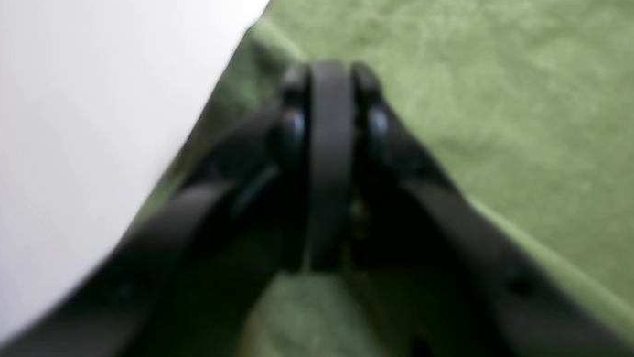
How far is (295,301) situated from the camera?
186 mm

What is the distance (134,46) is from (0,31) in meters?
0.048

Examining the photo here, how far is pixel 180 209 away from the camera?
0.254ft

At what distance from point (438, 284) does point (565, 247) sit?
146 millimetres

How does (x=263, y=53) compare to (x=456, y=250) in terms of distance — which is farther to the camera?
(x=263, y=53)

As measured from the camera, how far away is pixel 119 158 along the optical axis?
18.2 centimetres

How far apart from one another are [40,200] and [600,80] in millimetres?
223

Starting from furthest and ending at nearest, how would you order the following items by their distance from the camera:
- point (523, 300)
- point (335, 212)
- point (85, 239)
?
1. point (85, 239)
2. point (335, 212)
3. point (523, 300)

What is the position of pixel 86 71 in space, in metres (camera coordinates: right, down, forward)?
(-0.085, -0.039, 0.180)

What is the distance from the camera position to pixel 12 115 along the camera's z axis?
0.177 meters

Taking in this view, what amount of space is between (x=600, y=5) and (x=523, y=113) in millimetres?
61

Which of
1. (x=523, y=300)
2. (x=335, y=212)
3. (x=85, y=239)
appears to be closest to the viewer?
(x=523, y=300)

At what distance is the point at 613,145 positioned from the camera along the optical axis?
0.202 m

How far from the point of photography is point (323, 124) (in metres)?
0.099

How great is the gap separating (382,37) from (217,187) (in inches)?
5.16

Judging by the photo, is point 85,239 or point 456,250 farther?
point 85,239

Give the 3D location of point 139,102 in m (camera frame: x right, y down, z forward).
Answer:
(-0.066, -0.028, 0.183)

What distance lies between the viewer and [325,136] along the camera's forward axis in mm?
98

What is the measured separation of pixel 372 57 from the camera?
0.628 feet

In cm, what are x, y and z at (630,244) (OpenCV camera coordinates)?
(12.6, 2.6, 20.2)

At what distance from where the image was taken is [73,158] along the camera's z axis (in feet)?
0.589

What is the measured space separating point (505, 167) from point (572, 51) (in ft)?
0.191
